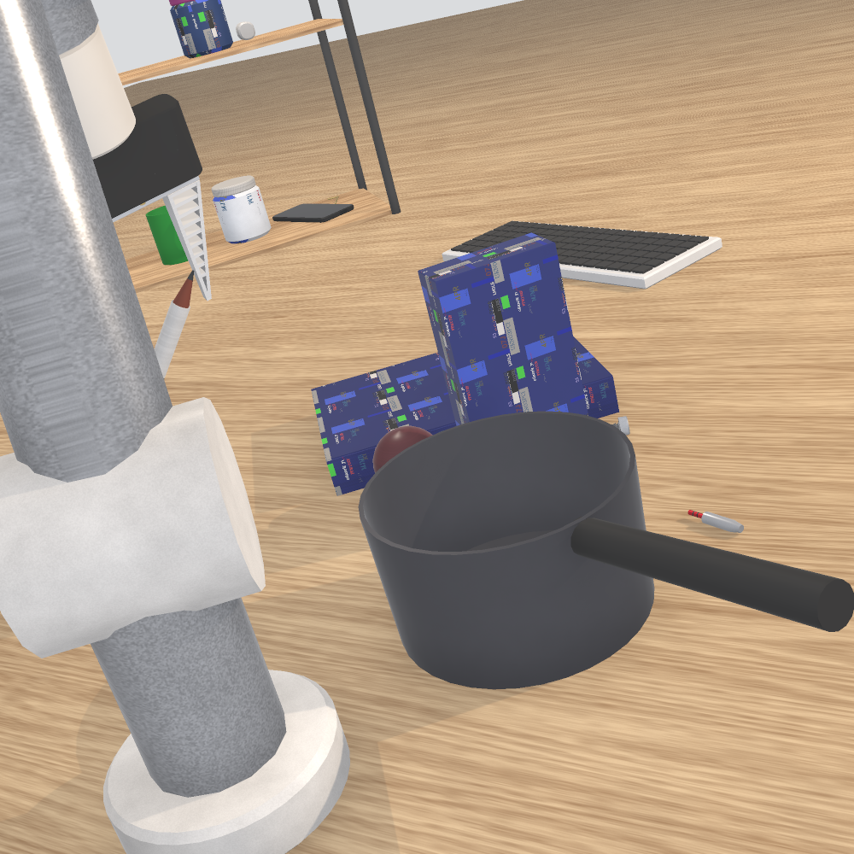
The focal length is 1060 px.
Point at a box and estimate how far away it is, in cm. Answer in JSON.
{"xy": [504, 330], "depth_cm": 73.9}
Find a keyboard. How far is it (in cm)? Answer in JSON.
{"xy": [605, 251], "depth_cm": 124.5}
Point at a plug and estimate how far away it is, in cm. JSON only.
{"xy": [718, 521], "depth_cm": 70.2}
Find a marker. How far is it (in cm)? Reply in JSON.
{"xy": [173, 325], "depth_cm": 84.9}
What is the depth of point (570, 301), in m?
1.170
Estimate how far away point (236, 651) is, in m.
0.528
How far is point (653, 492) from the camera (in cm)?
76.8
